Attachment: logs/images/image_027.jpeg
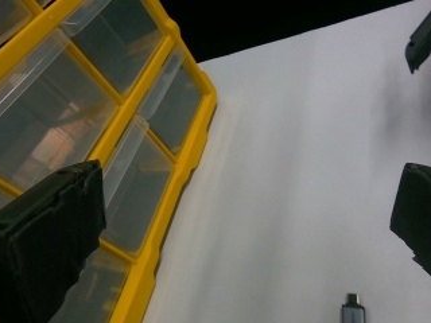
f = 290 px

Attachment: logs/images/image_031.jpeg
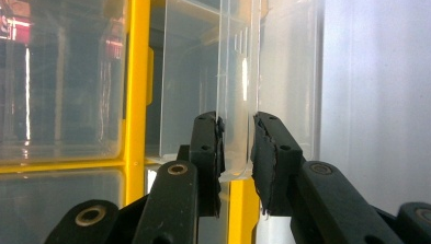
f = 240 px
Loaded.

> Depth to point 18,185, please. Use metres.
0.109
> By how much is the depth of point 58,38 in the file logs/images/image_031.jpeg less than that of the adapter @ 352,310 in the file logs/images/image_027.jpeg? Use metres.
0.057
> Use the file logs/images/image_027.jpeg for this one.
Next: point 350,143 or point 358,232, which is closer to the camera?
point 358,232
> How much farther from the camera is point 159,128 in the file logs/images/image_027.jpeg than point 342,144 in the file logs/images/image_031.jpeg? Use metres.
0.162
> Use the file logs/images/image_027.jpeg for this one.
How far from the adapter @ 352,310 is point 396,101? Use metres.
0.204
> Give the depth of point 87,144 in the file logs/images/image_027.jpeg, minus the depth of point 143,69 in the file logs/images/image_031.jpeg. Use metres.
0.087
